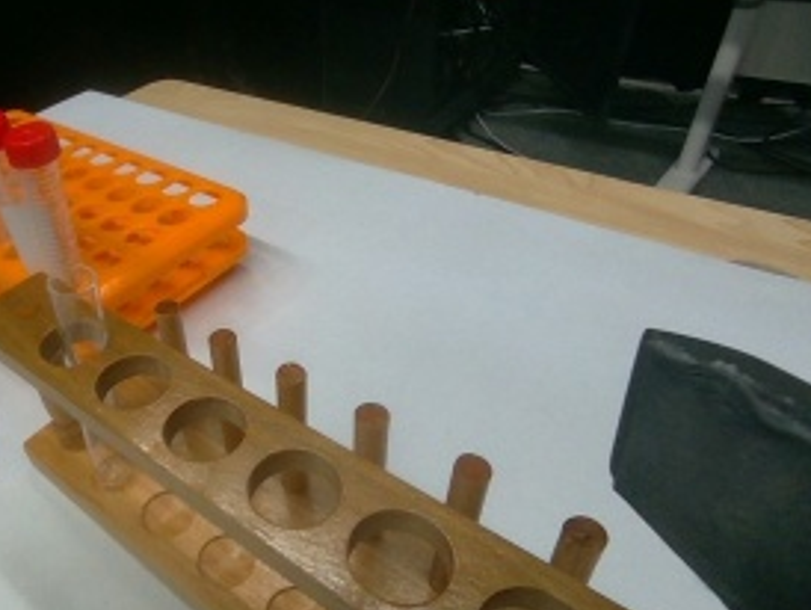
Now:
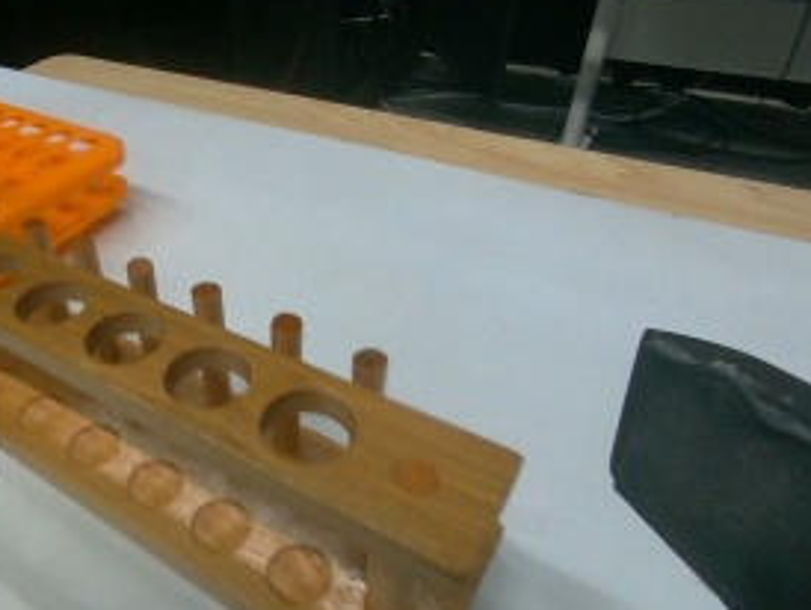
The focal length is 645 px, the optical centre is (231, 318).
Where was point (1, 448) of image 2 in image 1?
[121, 542]
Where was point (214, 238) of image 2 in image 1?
[339, 303]
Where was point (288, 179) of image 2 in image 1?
[416, 235]
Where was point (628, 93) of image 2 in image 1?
[758, 111]
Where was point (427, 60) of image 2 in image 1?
[526, 73]
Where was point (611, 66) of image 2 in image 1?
[740, 83]
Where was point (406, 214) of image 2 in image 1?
[555, 285]
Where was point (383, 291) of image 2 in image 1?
[534, 380]
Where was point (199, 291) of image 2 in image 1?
[363, 412]
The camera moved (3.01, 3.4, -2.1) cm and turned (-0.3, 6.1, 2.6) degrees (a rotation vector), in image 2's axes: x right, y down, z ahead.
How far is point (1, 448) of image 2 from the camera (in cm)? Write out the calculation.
Same point in image 1: (121, 542)
Lens distortion: small
Corrected for the turn = (121, 542) rotated by (0.3, -6.1, -2.6) degrees = (60, 550)
Disparity in y = 550 − 448 = 102 px
Pixels from centre = 550 − 318 = 232 px
Depth = (focal length × move down − pixels from centre × move ahead) / disparity = (645 × 3.4 − 232 × (-2.1)) / 102 = (2193 − (-487.2)) / 102 = 2680.2 / 102 = 26.3 cm
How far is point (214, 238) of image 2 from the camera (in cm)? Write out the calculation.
Same point in image 1: (339, 303)
Lens distortion: small
Corrected for the turn = (339, 303) rotated by (0.3, -6.1, -2.6) degrees = (269, 297)
Disparity in y = 297 − 238 = 59 px
Pixels from centre = 297 − 318 = -21 px
Depth = (focal length × move down − pixels from centre × move ahead) / disparity = (645 × 3.4 − (-21) × (-2.1)) / 59 = (2193 − 44.1) / 59 = 2148.9 / 59 = 36.4 cm
